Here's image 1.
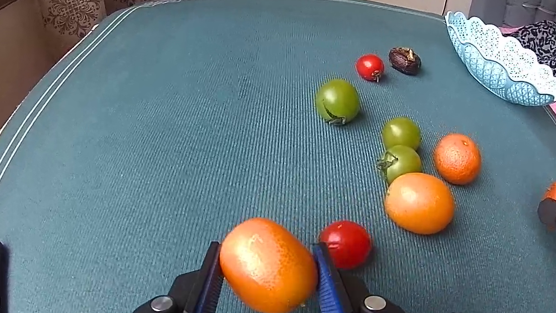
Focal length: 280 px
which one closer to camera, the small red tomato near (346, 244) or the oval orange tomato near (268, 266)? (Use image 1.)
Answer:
The oval orange tomato.
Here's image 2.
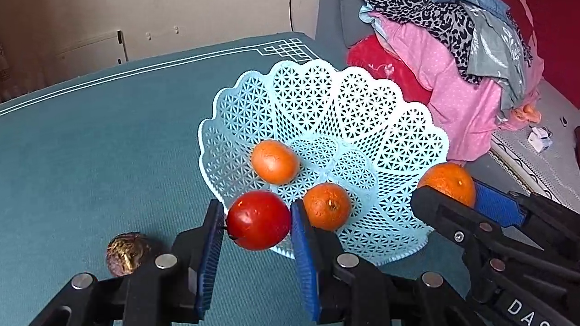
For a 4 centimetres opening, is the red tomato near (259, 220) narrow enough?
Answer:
Yep.
